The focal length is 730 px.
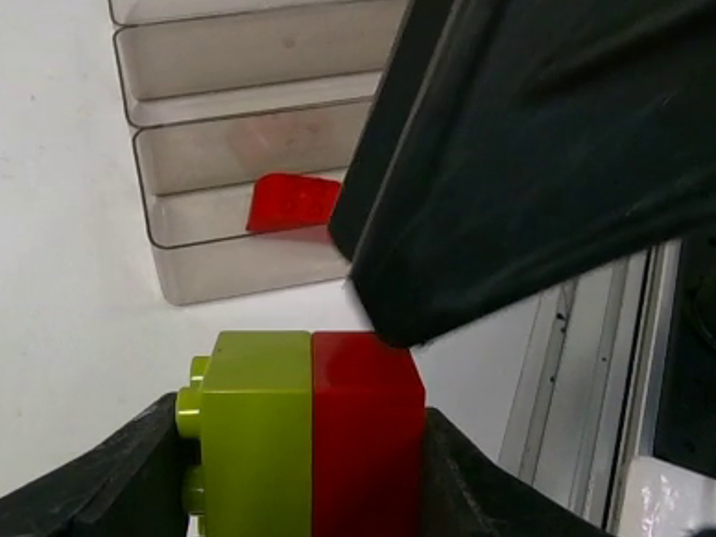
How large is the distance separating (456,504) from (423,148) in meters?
0.045

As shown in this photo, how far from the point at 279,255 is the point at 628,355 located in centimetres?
21.7

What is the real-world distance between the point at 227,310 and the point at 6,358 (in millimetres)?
119

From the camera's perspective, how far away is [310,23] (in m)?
0.481

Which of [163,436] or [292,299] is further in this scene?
[292,299]

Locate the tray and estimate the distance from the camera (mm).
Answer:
(224, 85), 485 mm

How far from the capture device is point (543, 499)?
3.67 inches

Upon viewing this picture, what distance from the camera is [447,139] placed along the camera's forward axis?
0.286ft

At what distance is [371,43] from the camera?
20.10 inches

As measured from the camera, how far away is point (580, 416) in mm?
410

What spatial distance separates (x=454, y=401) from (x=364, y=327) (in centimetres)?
6.4

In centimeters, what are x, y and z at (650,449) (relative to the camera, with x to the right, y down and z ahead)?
(15.6, 9.6, 38.3)

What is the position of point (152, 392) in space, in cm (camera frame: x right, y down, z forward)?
(-10.8, 6.5, 37.2)

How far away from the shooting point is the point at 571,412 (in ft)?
1.344

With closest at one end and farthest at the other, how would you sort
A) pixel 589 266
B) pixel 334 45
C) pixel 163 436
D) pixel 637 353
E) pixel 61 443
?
1. pixel 589 266
2. pixel 163 436
3. pixel 61 443
4. pixel 637 353
5. pixel 334 45

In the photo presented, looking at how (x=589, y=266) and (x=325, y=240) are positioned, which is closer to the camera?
(x=589, y=266)

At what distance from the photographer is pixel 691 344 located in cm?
41.6

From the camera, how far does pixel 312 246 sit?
1.264 feet
